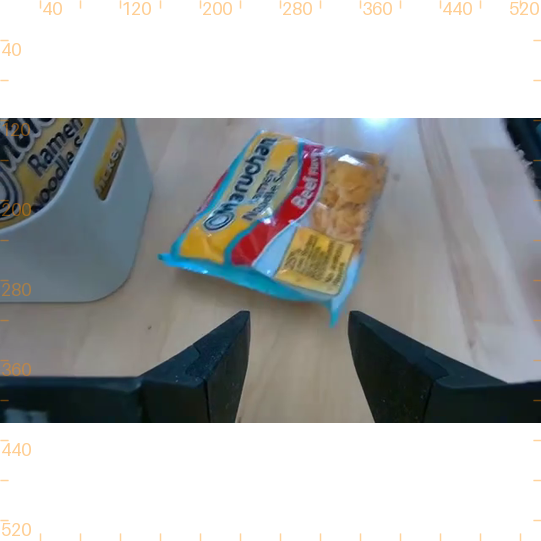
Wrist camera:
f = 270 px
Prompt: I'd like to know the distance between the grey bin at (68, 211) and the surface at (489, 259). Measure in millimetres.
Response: 269

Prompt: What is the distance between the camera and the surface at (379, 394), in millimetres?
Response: 80

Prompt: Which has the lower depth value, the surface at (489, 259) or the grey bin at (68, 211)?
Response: grey bin at (68, 211)

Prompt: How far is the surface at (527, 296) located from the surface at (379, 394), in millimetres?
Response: 185

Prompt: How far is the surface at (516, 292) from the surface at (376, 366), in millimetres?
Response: 180

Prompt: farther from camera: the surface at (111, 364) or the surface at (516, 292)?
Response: surface at (516, 292)

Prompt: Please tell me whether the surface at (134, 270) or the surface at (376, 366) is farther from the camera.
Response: surface at (134, 270)

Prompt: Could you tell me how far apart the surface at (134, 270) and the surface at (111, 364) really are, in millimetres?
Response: 63

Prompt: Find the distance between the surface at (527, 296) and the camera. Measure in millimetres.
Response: 190

